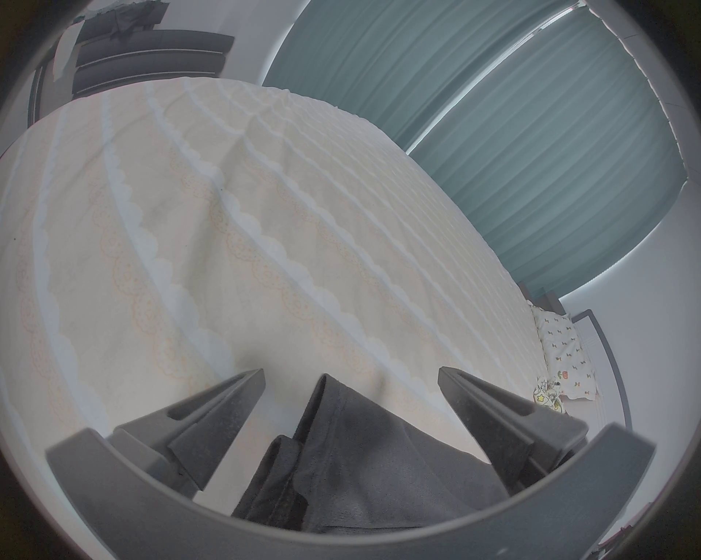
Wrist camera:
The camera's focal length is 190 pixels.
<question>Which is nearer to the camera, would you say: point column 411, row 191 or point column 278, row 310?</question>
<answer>Point column 278, row 310.</answer>
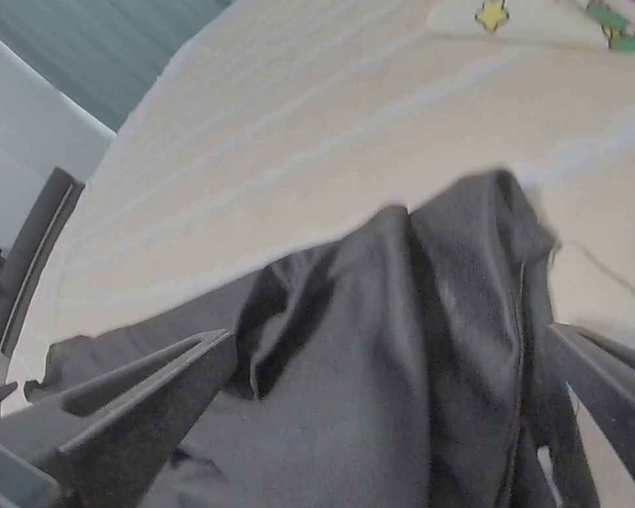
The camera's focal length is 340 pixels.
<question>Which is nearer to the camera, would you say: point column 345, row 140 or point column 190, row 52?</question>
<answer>Point column 345, row 140.</answer>
